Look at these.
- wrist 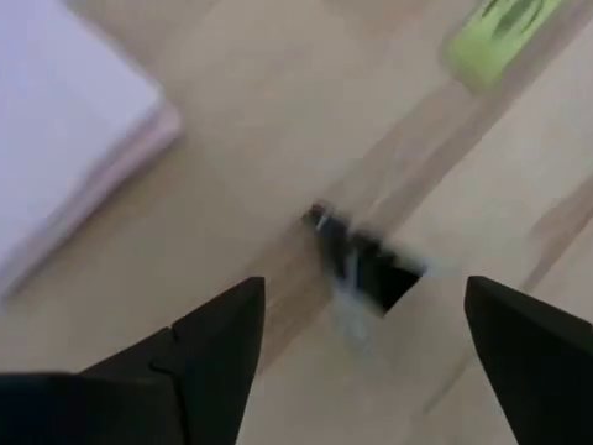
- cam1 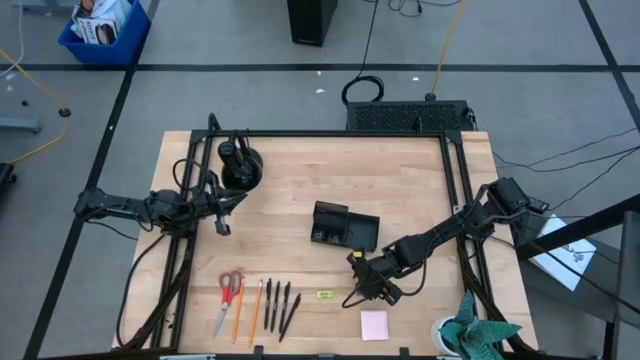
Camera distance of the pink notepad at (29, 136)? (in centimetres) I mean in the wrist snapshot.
11.2
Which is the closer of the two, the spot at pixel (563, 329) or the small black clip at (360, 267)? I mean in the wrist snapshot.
spot at pixel (563, 329)
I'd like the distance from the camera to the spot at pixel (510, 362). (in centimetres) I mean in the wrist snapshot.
8.1
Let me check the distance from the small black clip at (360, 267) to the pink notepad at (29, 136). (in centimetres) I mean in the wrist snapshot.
9.8
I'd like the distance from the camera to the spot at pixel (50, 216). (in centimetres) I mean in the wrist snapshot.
11.1
